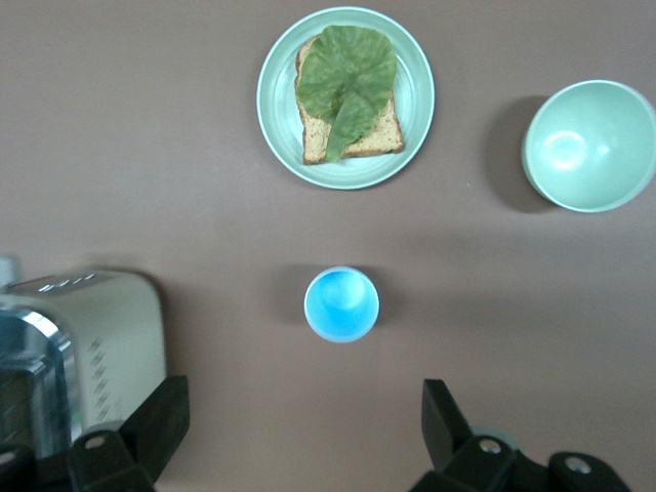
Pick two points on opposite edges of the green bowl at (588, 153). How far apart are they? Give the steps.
Actual size ≈ 13.4 cm
Opposite edges: (589, 81), (589, 211)
Apparent size = 211 - 81 = 130 px
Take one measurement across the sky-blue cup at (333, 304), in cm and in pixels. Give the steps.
Actual size ≈ 8.2 cm
Opposite edges: (304, 304), (378, 304)
Apparent size = 378 - 304 = 74 px
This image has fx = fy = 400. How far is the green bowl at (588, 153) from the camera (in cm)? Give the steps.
Distance = focal length × actual size / apparent size = 400 × 13.4 / 130 = 41.2 cm
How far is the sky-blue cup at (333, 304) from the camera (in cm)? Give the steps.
Distance = focal length × actual size / apparent size = 400 × 8.2 / 74 = 44.3 cm
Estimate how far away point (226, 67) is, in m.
0.468
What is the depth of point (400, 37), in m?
0.438
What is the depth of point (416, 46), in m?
0.431
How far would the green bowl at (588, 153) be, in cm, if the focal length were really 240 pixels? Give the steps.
Distance = focal length × actual size / apparent size = 240 × 13.4 / 130 = 24.7 cm
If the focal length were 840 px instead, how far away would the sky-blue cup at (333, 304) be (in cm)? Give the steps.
Distance = focal length × actual size / apparent size = 840 × 8.2 / 74 = 93.1 cm
